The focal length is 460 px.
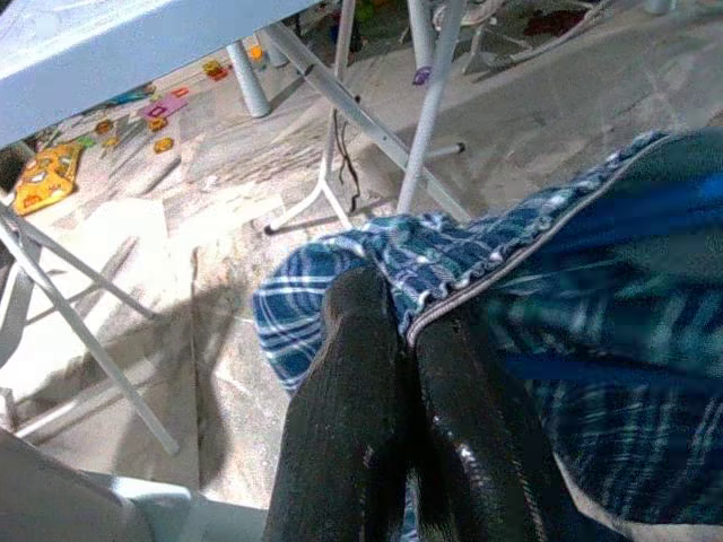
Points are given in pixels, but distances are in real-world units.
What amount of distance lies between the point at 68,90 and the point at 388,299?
0.377 meters

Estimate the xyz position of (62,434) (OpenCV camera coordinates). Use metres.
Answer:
(-0.669, 0.358, 1.004)

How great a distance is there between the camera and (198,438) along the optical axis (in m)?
0.909

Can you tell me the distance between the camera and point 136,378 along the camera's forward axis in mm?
1046

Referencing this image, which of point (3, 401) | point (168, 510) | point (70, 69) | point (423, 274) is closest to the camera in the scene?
point (423, 274)

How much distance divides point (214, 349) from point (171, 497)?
51.8 cm

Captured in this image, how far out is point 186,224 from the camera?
54.34 inches

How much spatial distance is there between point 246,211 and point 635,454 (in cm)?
130.0

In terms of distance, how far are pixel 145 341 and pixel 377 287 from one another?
1.179m

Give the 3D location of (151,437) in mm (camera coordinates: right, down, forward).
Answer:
(-441, 341, 937)

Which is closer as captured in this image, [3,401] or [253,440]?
[253,440]

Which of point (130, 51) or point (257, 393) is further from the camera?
point (257, 393)

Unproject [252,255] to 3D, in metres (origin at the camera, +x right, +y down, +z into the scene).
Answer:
(-0.300, -0.040, 1.205)

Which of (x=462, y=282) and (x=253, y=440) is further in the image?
(x=253, y=440)

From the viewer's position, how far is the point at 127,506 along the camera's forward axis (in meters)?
0.512

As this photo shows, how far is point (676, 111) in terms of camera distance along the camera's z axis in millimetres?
1148

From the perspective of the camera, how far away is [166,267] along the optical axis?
4.182 feet

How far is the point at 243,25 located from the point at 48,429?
3.488 feet

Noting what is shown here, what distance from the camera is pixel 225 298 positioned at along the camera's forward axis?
3.705 ft

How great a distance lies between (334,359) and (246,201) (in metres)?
1.372

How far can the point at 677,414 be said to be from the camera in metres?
0.117

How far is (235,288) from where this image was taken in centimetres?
114.3

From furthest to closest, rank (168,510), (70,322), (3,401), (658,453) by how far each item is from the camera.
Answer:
(3,401), (70,322), (168,510), (658,453)
